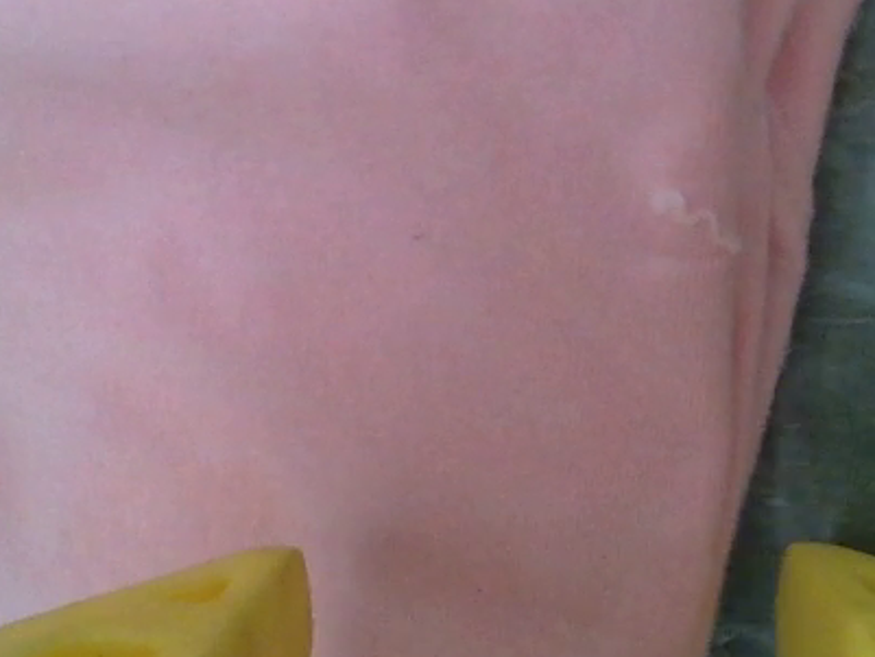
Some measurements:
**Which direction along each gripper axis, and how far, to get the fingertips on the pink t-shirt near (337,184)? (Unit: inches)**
left by 1.0 inches, up by 1.4 inches and forward by 1.2 inches

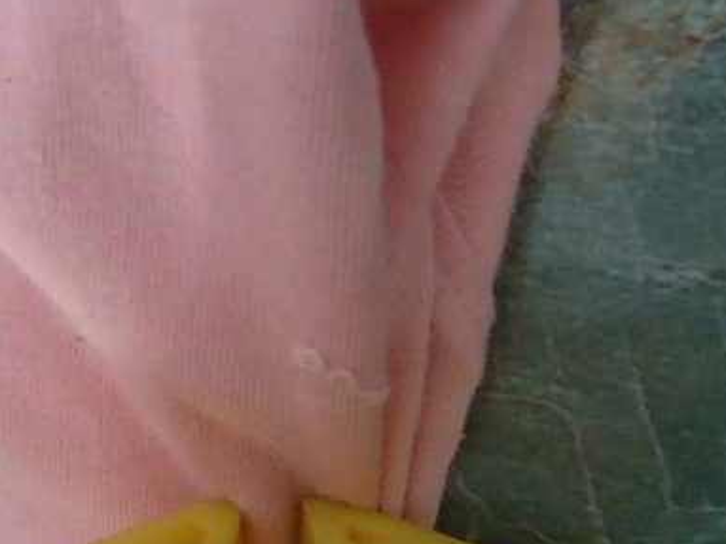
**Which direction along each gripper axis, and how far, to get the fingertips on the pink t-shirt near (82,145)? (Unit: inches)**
left by 0.9 inches, up by 1.8 inches and forward by 0.5 inches

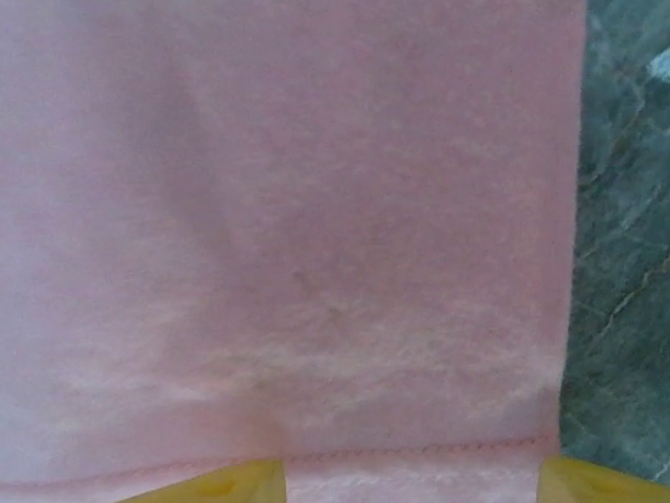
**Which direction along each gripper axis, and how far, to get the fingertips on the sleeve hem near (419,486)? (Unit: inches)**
right by 0.1 inches, down by 0.4 inches and forward by 0.3 inches

